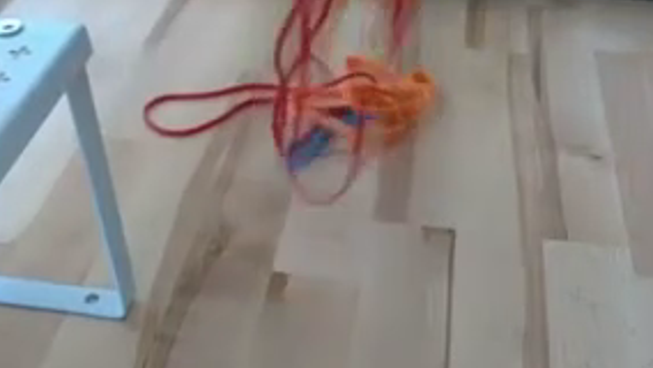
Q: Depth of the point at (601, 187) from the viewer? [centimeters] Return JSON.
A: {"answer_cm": 41.2}
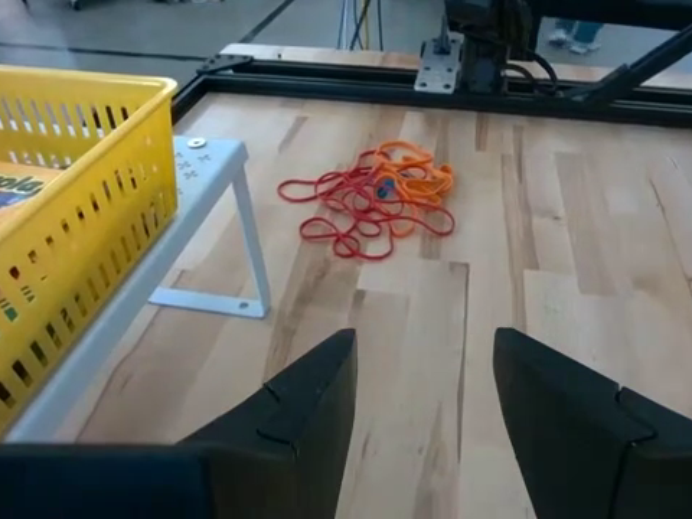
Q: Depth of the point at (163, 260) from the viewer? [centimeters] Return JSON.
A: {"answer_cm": 20.8}
